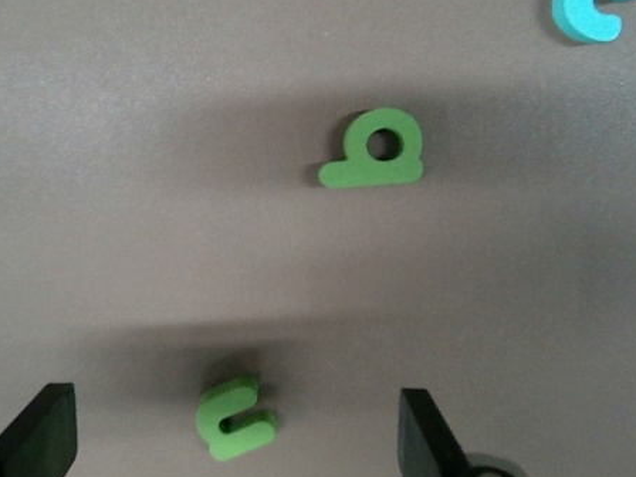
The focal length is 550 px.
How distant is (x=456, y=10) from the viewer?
17.4 centimetres

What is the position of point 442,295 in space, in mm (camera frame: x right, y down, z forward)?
(42, 19, 194)

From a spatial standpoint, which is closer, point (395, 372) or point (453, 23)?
point (453, 23)

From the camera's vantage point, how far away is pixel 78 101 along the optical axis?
172 millimetres

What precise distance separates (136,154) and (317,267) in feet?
0.234

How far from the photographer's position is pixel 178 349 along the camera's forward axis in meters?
0.192

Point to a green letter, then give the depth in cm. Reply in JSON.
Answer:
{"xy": [233, 416], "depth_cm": 19.8}

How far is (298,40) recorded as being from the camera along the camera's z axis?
173 mm

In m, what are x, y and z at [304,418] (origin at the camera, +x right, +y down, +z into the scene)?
(-0.005, 0.064, 0.200)

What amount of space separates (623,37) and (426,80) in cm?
6.4

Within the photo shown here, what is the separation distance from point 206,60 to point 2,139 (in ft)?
0.240

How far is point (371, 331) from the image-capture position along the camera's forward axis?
19.5 cm

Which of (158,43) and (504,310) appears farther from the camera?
(504,310)

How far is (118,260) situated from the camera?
0.184 m

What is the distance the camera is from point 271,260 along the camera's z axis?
187 millimetres

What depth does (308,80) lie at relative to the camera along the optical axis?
0.576ft

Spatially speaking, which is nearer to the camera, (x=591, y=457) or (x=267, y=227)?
(x=267, y=227)
